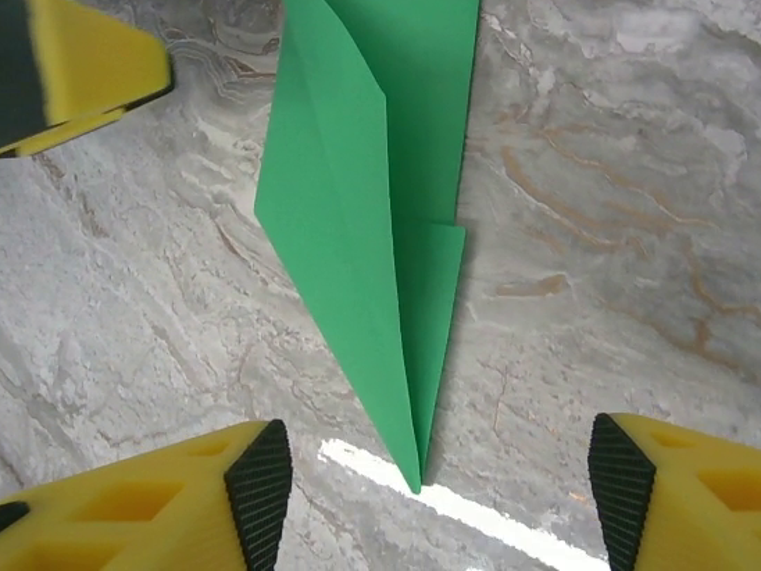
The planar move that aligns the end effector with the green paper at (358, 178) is 2.6 cm to the left and 1.1 cm up.
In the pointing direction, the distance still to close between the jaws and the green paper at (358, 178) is 10.8 cm.
